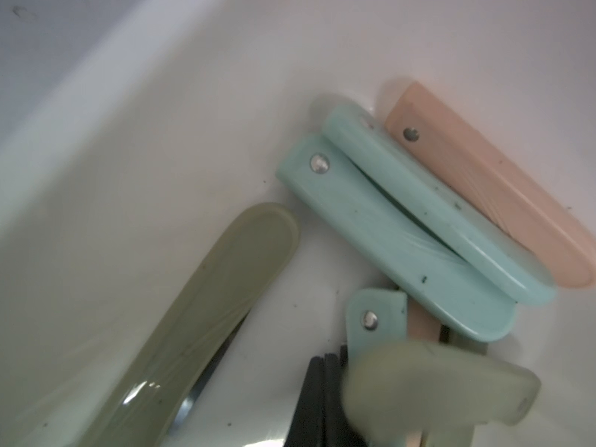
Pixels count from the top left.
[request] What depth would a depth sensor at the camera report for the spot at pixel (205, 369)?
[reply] 8cm
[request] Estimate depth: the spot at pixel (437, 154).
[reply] 8cm
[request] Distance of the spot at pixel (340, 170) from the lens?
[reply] 8cm
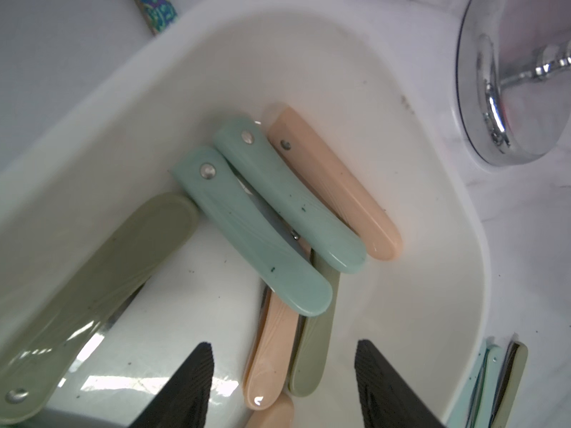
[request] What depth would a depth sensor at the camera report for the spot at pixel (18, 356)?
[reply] 8cm
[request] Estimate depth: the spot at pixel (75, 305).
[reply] 9cm
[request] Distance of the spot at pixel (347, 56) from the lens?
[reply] 8cm
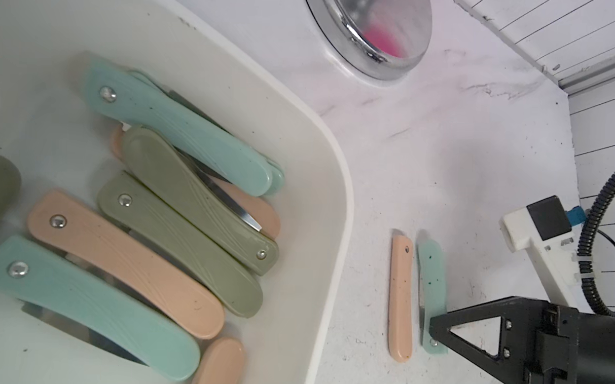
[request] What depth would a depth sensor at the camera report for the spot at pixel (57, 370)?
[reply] 16cm
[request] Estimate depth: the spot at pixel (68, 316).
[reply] 16cm
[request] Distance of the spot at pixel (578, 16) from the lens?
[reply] 52cm
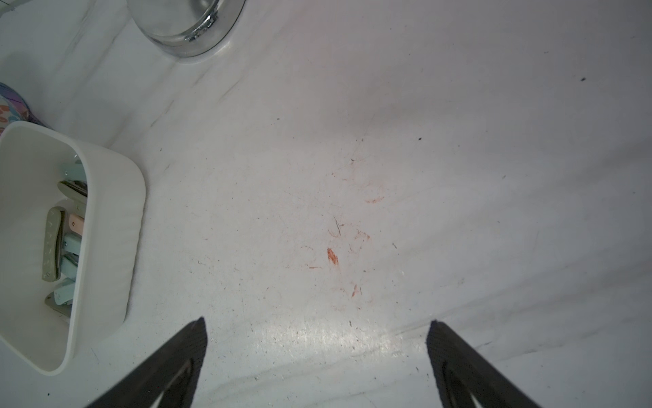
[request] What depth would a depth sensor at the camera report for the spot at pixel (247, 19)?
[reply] 23cm
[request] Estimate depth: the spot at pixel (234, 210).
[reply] 25cm
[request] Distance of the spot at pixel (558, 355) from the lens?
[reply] 17cm
